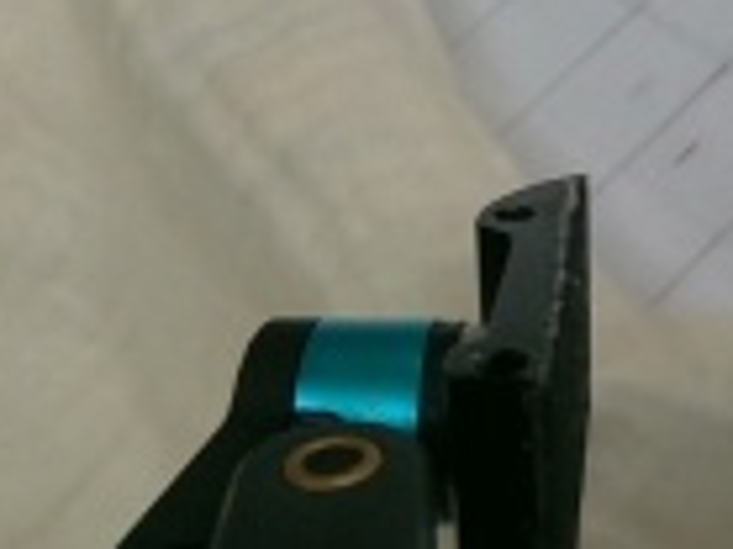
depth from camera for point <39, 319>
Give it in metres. ~0.191 metres
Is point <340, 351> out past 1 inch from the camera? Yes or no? Yes
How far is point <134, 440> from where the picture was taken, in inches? ~6.9 inches
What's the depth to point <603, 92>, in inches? ~6.9 inches
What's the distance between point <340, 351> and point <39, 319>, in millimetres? ~117 millimetres
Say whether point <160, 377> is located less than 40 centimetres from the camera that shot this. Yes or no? Yes
